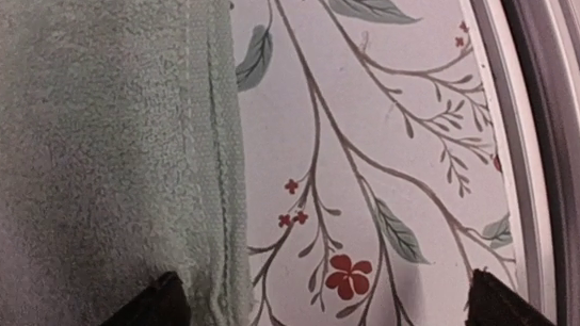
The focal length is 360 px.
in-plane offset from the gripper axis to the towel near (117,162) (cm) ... left 6, up 3
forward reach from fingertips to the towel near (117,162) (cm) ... 2
